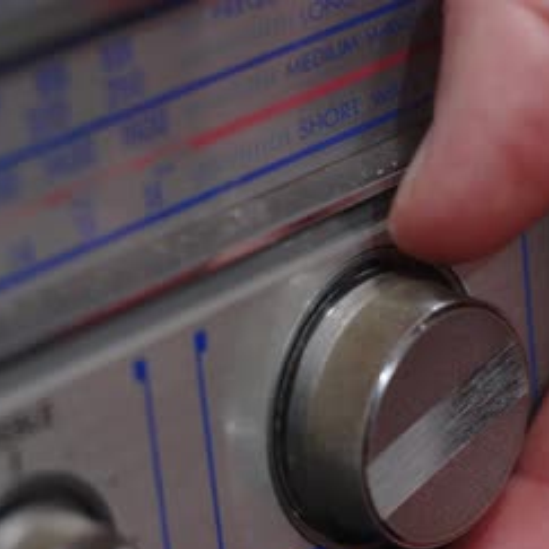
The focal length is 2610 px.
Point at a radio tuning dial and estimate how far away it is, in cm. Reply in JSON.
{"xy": [398, 412], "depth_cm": 34.7}
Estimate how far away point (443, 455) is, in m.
0.355
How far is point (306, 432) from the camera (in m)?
0.349
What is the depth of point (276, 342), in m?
0.349
